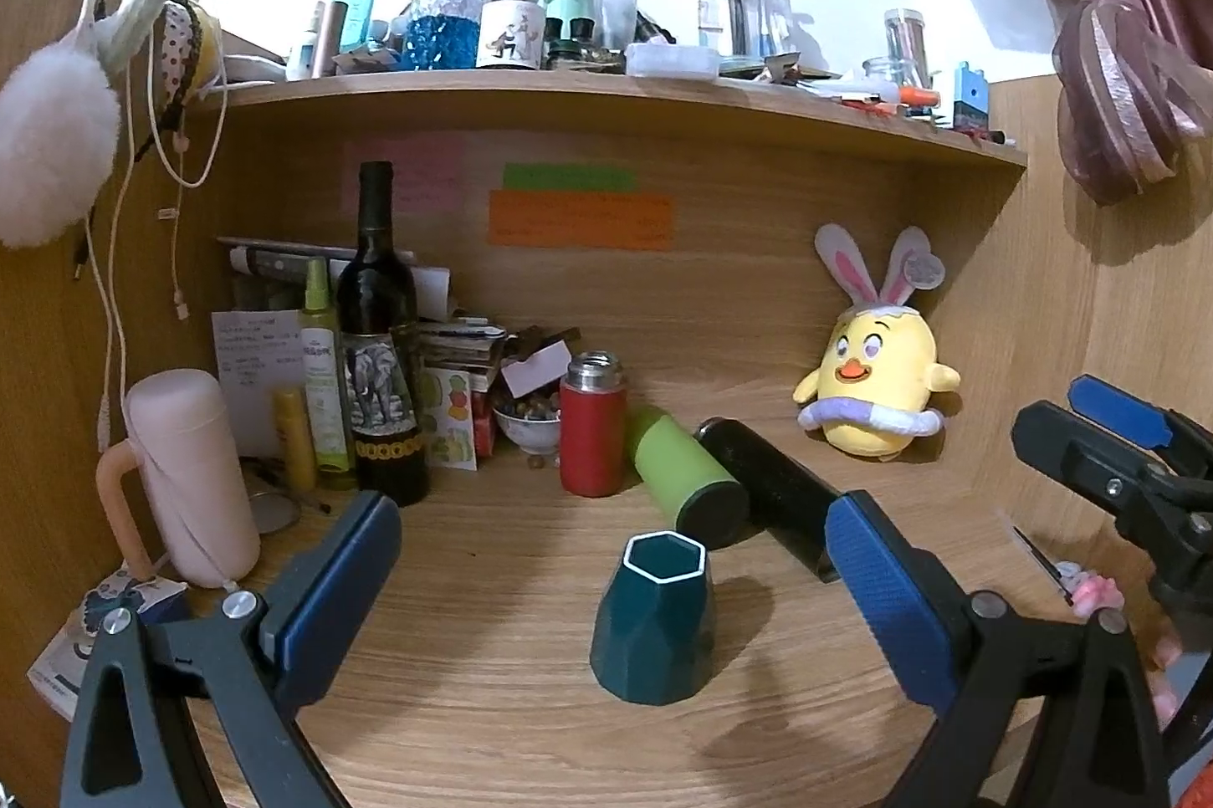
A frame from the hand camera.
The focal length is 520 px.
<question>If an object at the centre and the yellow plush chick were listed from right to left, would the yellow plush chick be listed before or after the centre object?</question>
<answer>before</answer>
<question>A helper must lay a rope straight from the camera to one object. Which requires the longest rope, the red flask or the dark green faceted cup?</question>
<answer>the red flask</answer>
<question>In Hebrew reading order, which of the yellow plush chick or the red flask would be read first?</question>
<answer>the yellow plush chick</answer>
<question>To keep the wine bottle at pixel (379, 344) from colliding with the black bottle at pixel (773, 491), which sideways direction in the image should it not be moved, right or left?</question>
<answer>right</answer>
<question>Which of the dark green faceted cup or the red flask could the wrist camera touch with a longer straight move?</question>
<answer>the red flask</answer>
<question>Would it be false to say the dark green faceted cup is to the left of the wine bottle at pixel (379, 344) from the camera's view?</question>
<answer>yes</answer>
